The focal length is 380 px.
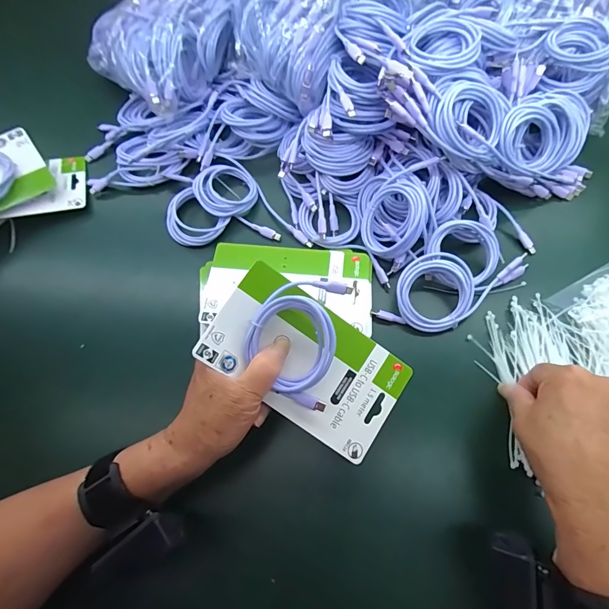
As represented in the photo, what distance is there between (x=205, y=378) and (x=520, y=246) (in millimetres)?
389

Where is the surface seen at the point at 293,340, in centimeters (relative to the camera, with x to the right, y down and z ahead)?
(-1.0, 3.2, 34.6)

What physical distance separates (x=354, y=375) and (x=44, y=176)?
46.4 cm

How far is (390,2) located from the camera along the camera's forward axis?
46.9cm

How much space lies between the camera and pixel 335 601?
0.35 meters

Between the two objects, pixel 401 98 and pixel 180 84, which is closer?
pixel 401 98

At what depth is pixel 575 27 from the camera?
1.388 feet

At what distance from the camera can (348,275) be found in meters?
0.42

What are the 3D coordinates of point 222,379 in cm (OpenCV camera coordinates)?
(-6.6, 5.9, 31.1)

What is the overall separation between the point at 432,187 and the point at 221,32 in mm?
344

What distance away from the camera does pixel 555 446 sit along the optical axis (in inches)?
10.74

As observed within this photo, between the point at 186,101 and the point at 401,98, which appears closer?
the point at 401,98

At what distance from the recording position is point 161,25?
1.449 feet

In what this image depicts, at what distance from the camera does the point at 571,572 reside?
0.25 meters

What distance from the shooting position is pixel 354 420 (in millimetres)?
346

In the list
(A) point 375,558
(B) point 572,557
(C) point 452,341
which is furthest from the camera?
(C) point 452,341

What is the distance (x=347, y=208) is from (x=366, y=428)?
26.3 cm

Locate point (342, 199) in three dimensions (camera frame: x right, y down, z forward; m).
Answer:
(0.047, -0.132, 0.466)

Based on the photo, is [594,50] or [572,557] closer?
[572,557]

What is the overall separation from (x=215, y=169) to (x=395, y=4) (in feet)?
1.04

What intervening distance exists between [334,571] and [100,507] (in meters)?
0.21

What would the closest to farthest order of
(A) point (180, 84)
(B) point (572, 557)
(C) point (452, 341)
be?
(B) point (572, 557) < (C) point (452, 341) < (A) point (180, 84)

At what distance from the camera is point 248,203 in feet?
1.59
